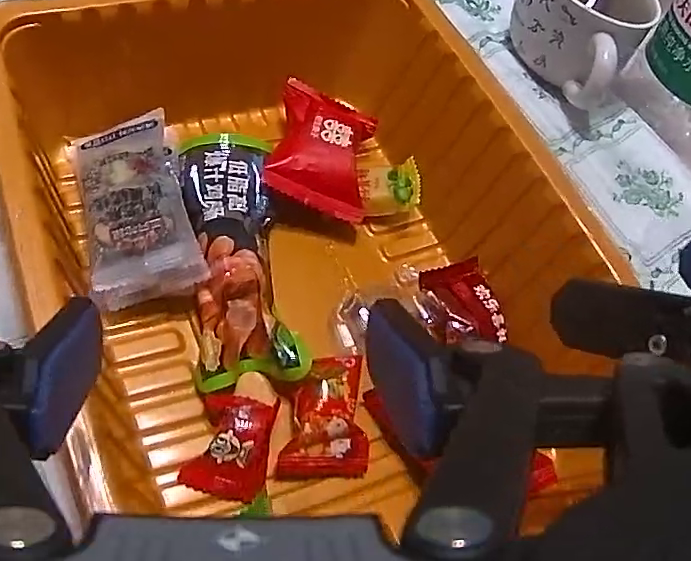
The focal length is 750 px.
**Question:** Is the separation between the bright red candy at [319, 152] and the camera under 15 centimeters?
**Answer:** no

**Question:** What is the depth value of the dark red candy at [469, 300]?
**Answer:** 31.3 centimeters, roughly.

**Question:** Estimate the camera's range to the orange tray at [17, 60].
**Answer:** That's 27.0 centimeters.

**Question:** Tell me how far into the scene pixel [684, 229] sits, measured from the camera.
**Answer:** I'd estimate 39.4 centimeters.

